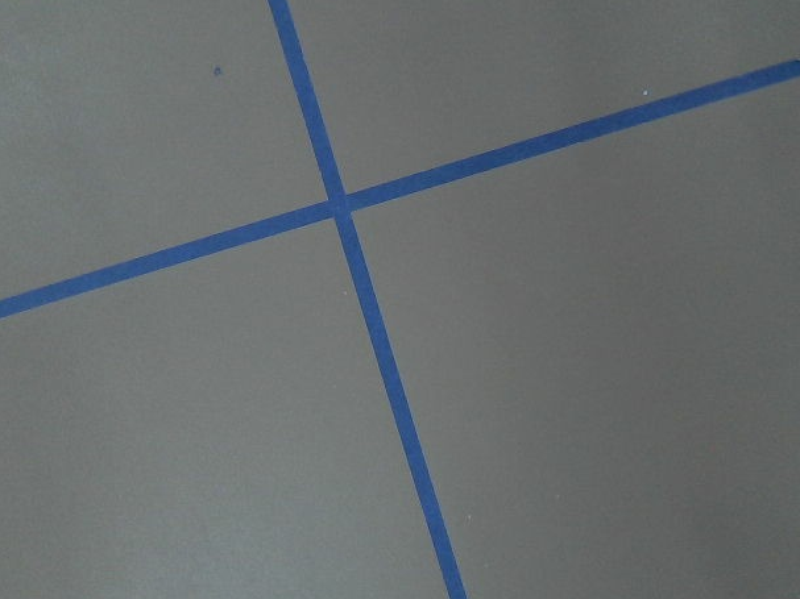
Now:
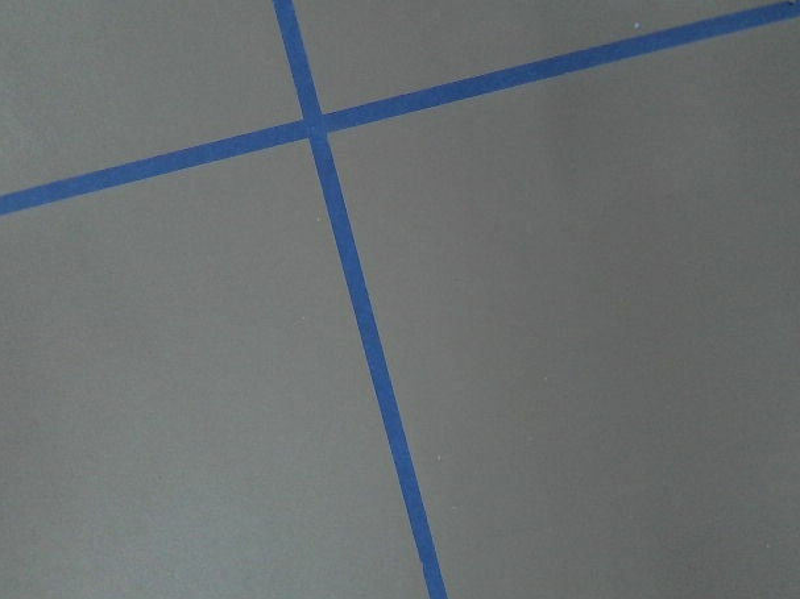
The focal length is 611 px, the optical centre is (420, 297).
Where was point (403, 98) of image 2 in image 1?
[422, 175]
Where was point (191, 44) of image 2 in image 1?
[222, 135]
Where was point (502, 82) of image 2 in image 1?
[516, 154]
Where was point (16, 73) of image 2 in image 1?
[64, 171]
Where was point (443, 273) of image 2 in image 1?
[467, 338]
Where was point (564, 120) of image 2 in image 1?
[579, 187]
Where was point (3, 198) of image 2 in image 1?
[55, 285]
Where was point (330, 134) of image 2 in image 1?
[353, 212]
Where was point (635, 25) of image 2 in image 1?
[644, 93]
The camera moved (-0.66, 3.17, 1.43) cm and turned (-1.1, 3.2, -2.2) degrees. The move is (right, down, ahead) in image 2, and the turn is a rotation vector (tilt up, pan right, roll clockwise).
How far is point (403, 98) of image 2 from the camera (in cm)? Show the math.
In image 1: (422, 175)
Lens distortion: small
Without the rotation = (422, 175) rotated by (1.1, -3.2, 2.2) degrees = (393, 162)
Disparity in y = 162 - 98 = 64 px
Pixels from centre = 162 - 297 = -135 px
Depth = (focal length * move down - pixels from centre * move ahead) / disparity = (611 * 3.17 - (-135) * 1.43) / 64 = (1936.87 - (-193.05)) / 64 = 2129.92 / 64 = 33.3 cm
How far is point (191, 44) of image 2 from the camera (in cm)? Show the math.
In image 1: (222, 135)
Lens distortion: small
Without the rotation = (222, 135) rotated by (1.1, -3.2, 2.2) degrees = (189, 111)
Disparity in y = 111 - 44 = 67 px
Pixels from centre = 111 - 297 = -186 px
Depth = (focal length * move down - pixels from centre * move ahead) / disparity = (611 * 3.17 - (-186) * 1.43) / 67 = (1936.87 - (-265.98)) / 67 = 2202.85 / 67 = 32.9 cm
